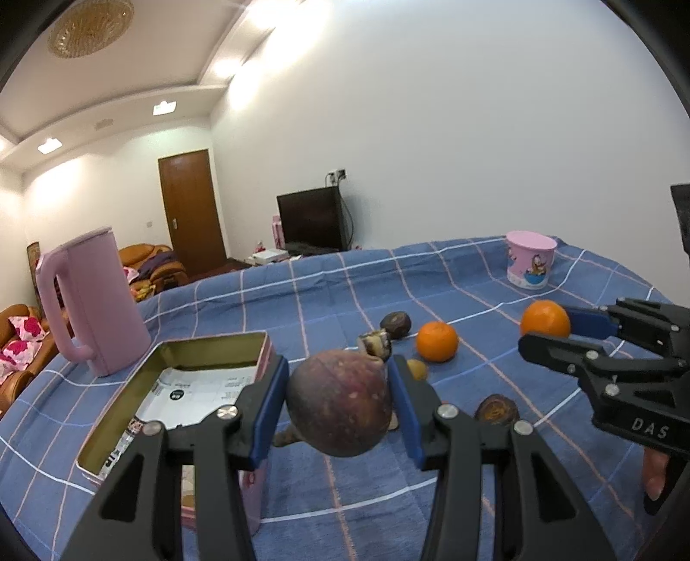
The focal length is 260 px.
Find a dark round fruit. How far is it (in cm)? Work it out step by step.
Position in the image: (396, 324)
Edges: (387, 314), (407, 335)
Size in the image = sqrt((407 - 387)^2 + (335 - 314)^2) = 29 px
Real size ≈ 3.6 cm
Depth = focal length * real size / size in the image = 260 * 3.6 / 29 = 32.3 cm
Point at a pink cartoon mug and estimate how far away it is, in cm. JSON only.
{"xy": [531, 259], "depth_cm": 35.4}
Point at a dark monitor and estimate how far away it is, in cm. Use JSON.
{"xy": [312, 220], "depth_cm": 186.1}
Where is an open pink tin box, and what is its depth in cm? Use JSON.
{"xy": [130, 406], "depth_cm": 18.8}
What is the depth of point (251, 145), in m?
2.53
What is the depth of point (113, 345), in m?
0.29
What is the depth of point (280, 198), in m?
2.06
